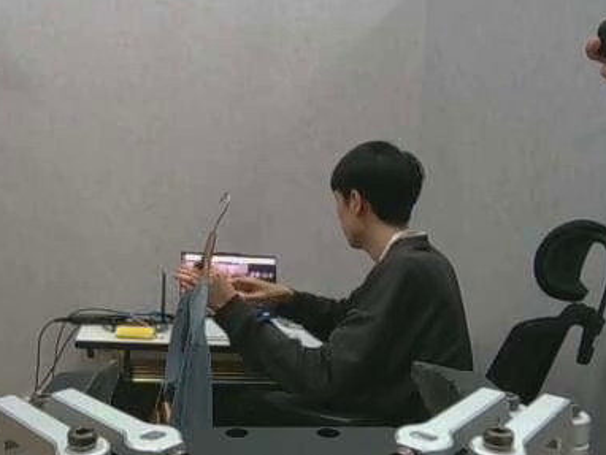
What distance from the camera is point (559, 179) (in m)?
1.74

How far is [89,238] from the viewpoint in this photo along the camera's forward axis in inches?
86.35

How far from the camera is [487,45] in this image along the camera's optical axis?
6.945ft

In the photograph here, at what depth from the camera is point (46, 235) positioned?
215.2cm

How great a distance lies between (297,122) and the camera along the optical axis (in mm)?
2405

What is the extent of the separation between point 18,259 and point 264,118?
1.04 metres

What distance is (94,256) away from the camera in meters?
2.20

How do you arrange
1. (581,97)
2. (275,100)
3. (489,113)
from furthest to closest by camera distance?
(275,100) > (489,113) > (581,97)

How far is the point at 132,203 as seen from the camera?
2.23m

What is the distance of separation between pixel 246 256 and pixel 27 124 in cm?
91.5

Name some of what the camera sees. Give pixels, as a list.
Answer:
- garment (189, 357)

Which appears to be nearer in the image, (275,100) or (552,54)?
(552,54)

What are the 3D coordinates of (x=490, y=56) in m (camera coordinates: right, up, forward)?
(0.606, 0.558, 2.091)

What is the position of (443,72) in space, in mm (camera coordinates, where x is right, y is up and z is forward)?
(519, 582, 2388)

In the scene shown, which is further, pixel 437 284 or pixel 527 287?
pixel 527 287

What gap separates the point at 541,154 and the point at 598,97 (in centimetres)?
23.4

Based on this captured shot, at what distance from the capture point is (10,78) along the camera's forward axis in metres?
2.12

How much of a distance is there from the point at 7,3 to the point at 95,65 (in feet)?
1.24
